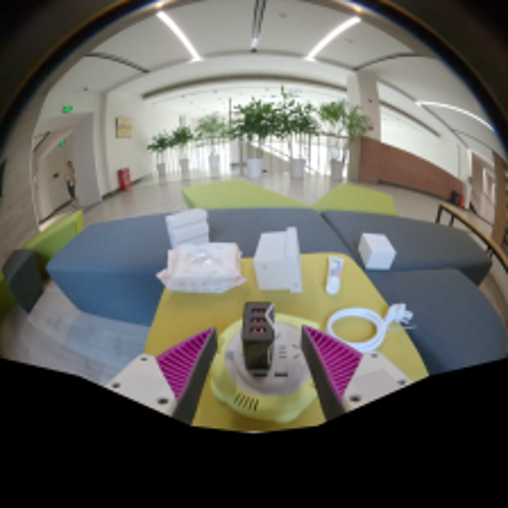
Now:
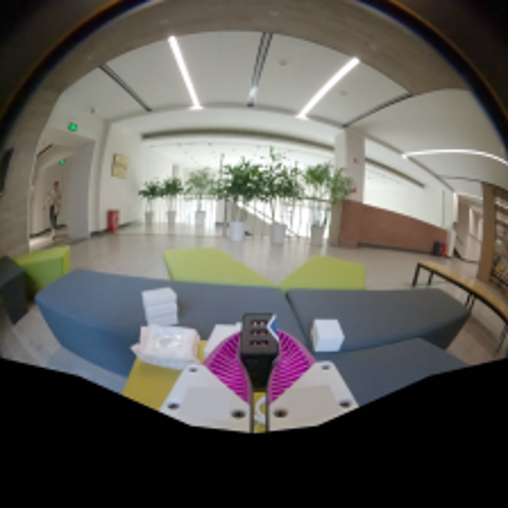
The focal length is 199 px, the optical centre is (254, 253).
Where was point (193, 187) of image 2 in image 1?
[204, 132]
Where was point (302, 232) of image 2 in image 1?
[321, 168]
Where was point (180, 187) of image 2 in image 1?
[190, 134]
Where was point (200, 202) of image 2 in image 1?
[213, 147]
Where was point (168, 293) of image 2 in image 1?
[197, 213]
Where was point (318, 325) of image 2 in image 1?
[367, 239]
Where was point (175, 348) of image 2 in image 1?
[214, 264]
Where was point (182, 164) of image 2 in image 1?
[189, 114]
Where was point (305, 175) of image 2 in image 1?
[320, 112]
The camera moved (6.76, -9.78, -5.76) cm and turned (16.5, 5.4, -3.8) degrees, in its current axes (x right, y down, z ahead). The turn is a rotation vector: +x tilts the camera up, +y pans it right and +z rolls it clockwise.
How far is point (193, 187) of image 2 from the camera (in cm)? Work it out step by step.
Same point in image 1: (204, 132)
Lens distortion: too large to triangulate
Depth ≈ 534.5 cm
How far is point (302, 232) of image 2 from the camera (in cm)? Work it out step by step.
Same point in image 1: (321, 168)
Lens distortion: too large to triangulate
Depth ≈ 510.8 cm
